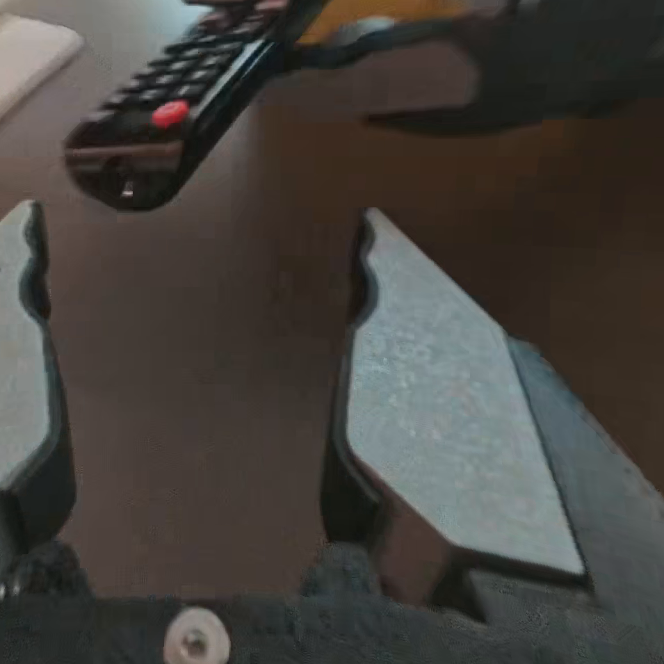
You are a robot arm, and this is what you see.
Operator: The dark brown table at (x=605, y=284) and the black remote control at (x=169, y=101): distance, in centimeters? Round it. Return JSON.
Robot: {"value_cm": 21}
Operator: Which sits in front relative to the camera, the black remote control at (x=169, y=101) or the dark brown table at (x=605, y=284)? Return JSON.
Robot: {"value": "black remote control"}
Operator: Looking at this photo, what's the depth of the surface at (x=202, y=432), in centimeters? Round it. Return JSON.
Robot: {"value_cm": 21}
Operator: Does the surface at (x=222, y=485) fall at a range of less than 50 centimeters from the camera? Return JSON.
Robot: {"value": true}
